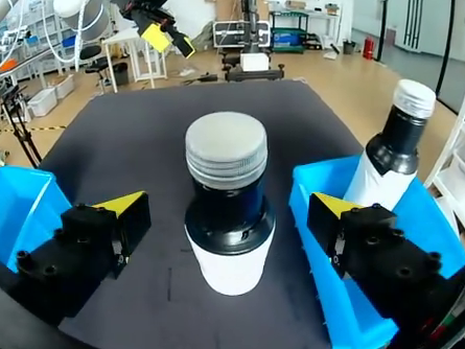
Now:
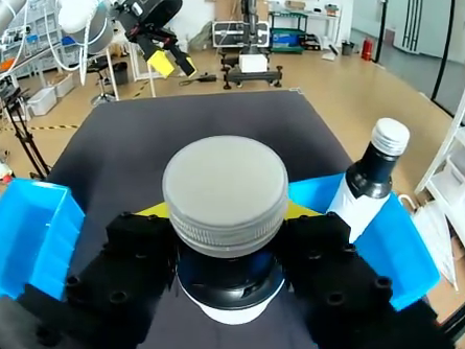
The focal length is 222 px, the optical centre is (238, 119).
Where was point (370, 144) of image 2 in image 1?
[393, 108]
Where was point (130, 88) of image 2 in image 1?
[130, 88]
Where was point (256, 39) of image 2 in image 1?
[257, 37]
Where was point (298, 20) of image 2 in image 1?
[299, 19]
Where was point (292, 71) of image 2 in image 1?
[293, 70]
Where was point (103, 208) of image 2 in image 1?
[92, 199]
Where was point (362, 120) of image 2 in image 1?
[367, 114]
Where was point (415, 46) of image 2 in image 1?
[416, 44]
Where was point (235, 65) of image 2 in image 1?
[236, 64]
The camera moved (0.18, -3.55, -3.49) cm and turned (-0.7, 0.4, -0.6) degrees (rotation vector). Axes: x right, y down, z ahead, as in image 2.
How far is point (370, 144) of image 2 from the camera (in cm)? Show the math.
Match in image 1: (393, 108)
Lens distortion: too large to triangulate
Estimated depth ≈ 19.4 cm
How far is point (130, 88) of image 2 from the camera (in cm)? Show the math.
Match in image 1: (130, 88)
Lens distortion: too large to triangulate
Estimated depth ≈ 255.5 cm
